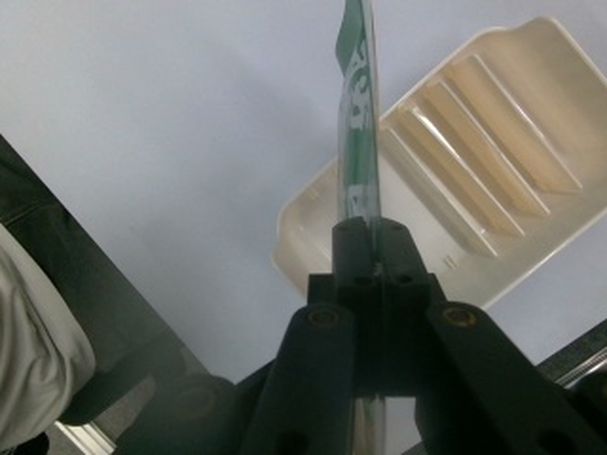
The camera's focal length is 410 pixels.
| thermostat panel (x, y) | No thermostat panel in view. |
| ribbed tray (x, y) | 501,160 |
